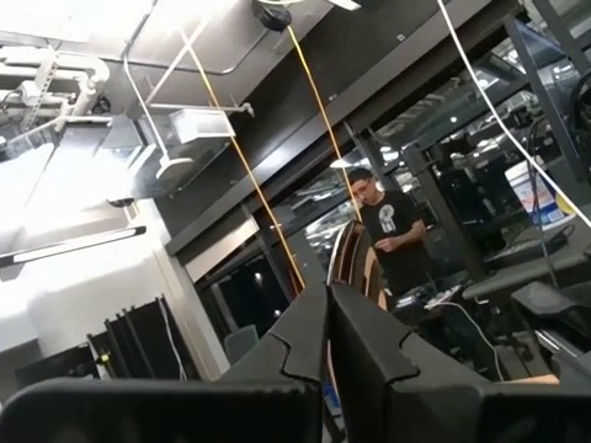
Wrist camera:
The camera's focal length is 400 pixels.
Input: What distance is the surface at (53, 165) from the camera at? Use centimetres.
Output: Approximately 304cm.
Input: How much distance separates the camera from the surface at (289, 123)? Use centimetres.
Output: Somewhere near 367cm.
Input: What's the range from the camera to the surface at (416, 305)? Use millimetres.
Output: I'd estimate 1987mm.
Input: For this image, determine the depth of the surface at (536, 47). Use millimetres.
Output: Maybe 858mm.
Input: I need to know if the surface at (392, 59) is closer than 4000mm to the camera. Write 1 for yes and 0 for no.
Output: 1
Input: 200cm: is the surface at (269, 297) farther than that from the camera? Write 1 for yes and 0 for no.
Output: 1
